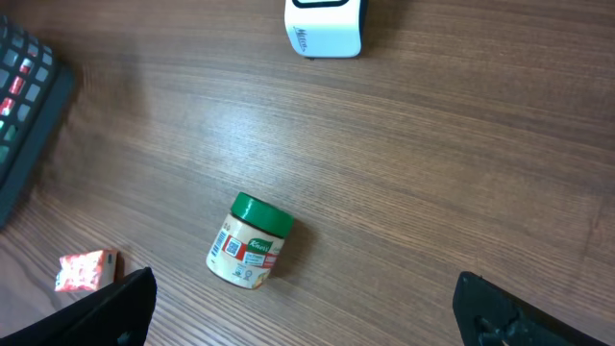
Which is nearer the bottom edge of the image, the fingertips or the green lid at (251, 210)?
The fingertips are closer to the bottom edge than the green lid at (251, 210).
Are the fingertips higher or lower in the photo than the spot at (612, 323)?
In the photo, the fingertips appear higher than the spot at (612, 323).
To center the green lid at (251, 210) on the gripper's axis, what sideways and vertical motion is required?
Move 5.3 centimetres left and 8.8 centimetres down.
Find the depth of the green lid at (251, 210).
It's about 30.3 centimetres away.
